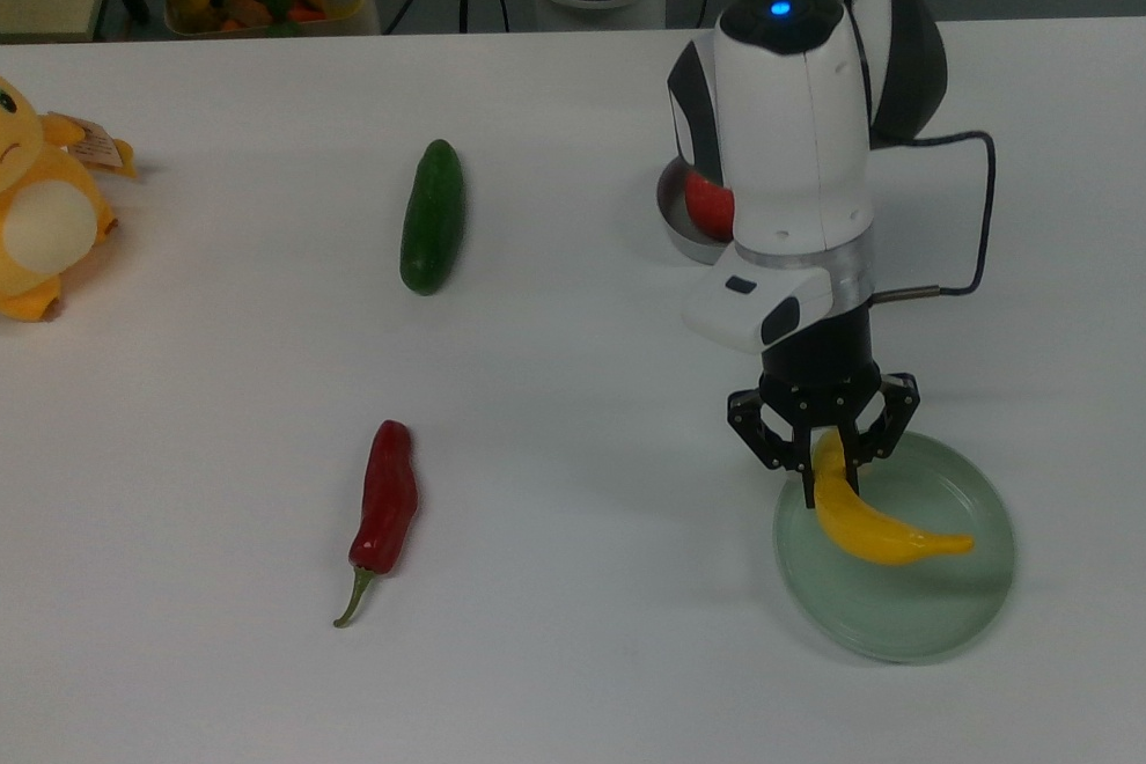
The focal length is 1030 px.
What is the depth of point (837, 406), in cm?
70.5
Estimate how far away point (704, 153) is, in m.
0.64
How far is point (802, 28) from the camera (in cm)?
55.5
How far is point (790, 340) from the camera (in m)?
0.66
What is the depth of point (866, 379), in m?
0.70
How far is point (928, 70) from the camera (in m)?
0.65
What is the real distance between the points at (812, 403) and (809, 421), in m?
0.01
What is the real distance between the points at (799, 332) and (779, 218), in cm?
8.1
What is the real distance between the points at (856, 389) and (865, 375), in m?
0.01
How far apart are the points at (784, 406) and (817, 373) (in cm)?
5.7
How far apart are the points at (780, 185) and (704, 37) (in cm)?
13.6
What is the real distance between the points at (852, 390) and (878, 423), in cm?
5.1
